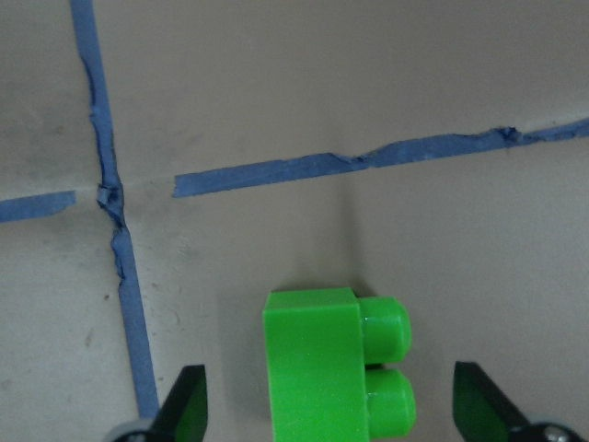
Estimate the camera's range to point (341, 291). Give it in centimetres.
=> about 18.7 centimetres
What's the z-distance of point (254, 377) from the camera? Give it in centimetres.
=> about 19.9 centimetres
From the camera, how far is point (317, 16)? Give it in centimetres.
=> about 18.7 centimetres
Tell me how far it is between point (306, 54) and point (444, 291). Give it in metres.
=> about 0.123 metres
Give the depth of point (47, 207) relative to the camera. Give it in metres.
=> about 0.196 metres
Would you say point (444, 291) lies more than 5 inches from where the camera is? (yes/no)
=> yes
